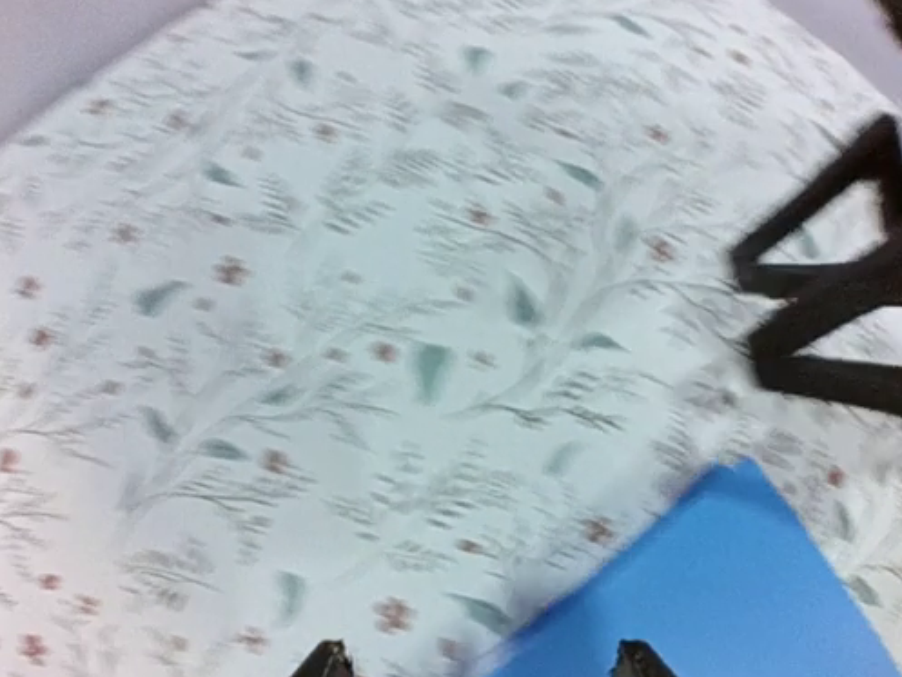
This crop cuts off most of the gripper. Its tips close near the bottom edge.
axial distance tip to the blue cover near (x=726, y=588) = 11.4 centimetres.
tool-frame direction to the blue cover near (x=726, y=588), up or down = Down.
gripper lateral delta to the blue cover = Right by 10.5 centimetres.
